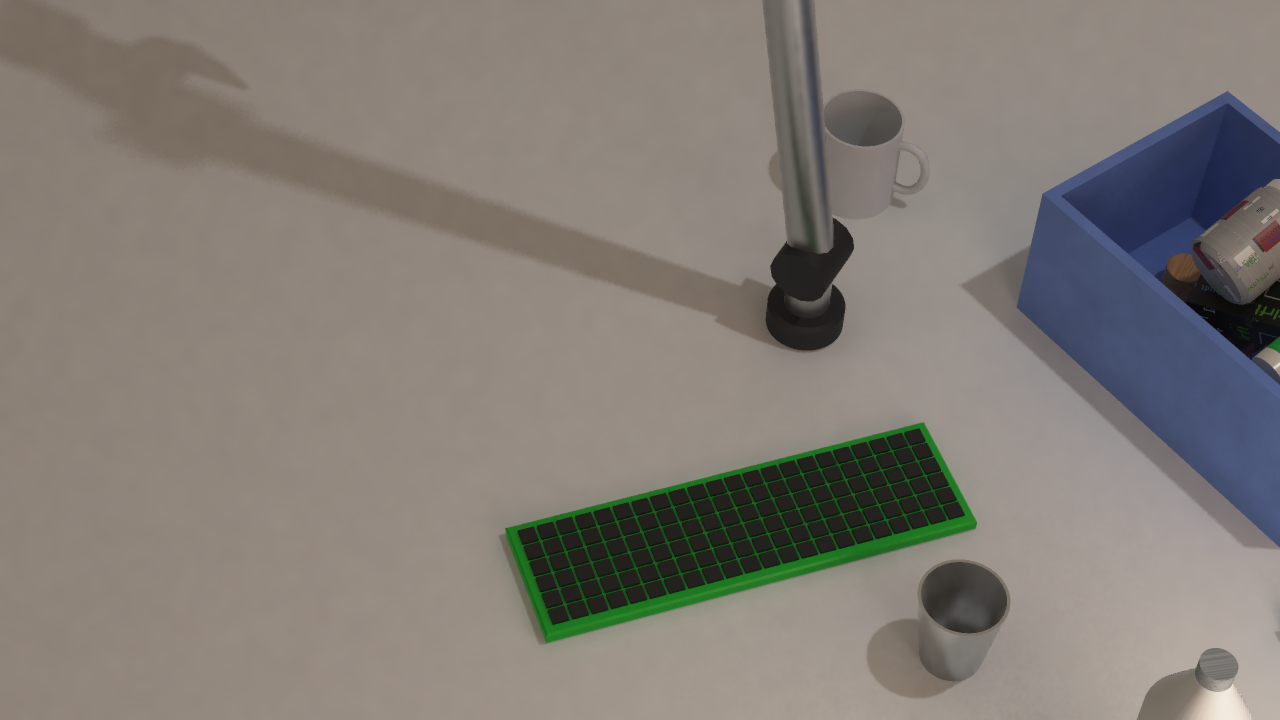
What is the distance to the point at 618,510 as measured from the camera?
7.459 ft

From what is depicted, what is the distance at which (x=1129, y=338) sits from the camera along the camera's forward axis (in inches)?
92.15

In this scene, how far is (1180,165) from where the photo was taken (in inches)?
97.33

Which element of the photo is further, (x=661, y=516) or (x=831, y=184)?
(x=831, y=184)

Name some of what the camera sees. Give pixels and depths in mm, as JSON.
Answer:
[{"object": "keyboard", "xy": [736, 531], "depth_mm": 2262}, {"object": "mug", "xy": [866, 153], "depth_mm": 2481}]

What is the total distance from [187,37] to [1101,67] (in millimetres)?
1046

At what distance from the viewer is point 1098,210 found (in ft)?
7.949

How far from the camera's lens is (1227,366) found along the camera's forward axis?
223.1 centimetres

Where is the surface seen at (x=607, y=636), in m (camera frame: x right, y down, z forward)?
(-0.030, 0.256, 2.200)

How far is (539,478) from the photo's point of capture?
2.317 meters

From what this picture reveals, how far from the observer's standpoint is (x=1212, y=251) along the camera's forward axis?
2285mm

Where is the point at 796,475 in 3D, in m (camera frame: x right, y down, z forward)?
(0.152, 0.112, 2.311)

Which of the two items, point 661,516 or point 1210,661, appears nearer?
point 1210,661

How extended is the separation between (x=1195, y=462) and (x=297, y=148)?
1014 millimetres

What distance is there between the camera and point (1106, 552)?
228.0cm

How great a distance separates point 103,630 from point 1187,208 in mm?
1213

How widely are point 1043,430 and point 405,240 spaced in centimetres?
69.5

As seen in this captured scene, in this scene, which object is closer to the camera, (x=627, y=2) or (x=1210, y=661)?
(x=1210, y=661)
